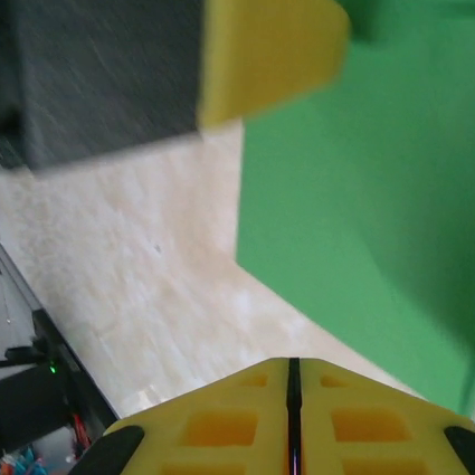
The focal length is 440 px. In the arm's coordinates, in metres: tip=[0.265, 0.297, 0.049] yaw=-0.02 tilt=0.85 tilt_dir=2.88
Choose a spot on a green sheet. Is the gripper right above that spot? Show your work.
Green sheet: pixel (395, 183)
Where the gripper would land: (403, 318)
Error right in the picture ≈ -0.005 m
Error up in the picture ≈ 0.037 m
Picture right, in the arm's axes = (cos(yaw), sin(yaw)) = (cos(-0.02), sin(-0.02)) = (1.000, -0.020)
Picture up, in the arm's axes = (-sin(yaw), cos(yaw)) = (0.020, 1.000)
Move = error right × picture right + error up × picture up = -0.005 × (1.000, -0.020) + 0.037 × (0.020, 1.000) = (-0.004, 0.037) m
Target = tip + move = (0.265, 0.297) + (-0.004, 0.037) = (0.261, 0.334) m
Length of the move = √((-0.004)² + 0.037²) = 0.037 m
Lined up (within 0.02 m)? 0.037 ≥ 0.02, so no
